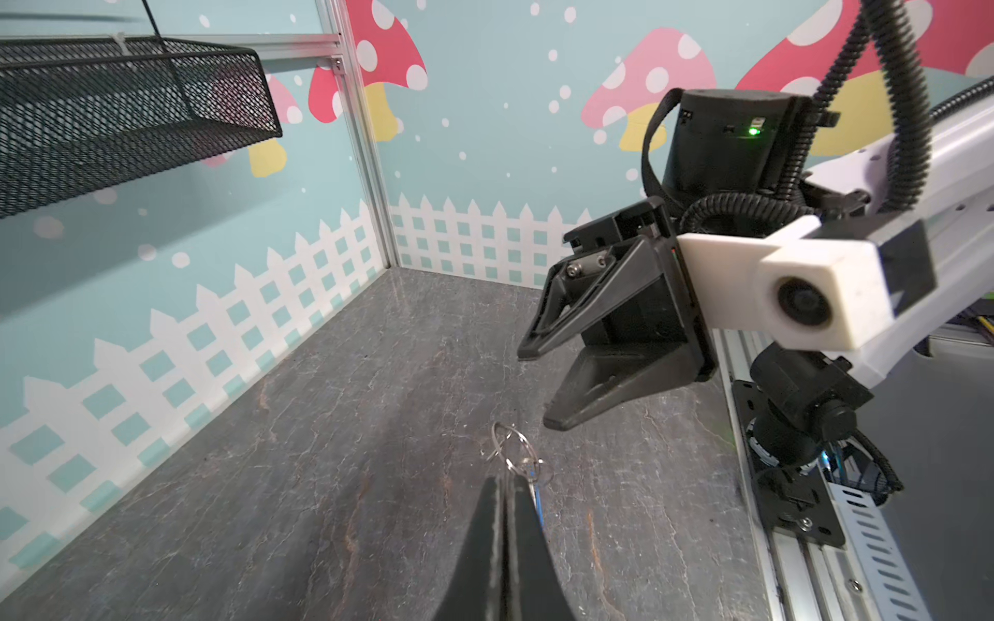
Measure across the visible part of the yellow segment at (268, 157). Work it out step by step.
True size ≈ 5.8 cm
Endpoints: (250, 163), (285, 152)
Size in pixels = √((285 - 250)² + (163 - 152)²) = 37 px
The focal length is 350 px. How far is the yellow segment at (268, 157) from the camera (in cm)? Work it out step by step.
Distance = focal length × true size / size in pixels = 350 × 5.8 / 37 = 54.9 cm
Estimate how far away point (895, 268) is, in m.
0.11
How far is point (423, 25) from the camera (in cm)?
60.5
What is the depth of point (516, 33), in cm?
56.7
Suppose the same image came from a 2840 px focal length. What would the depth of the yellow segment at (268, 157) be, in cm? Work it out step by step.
Distance = focal length × true size / size in pixels = 2840 × 5.8 / 37 = 445.2 cm
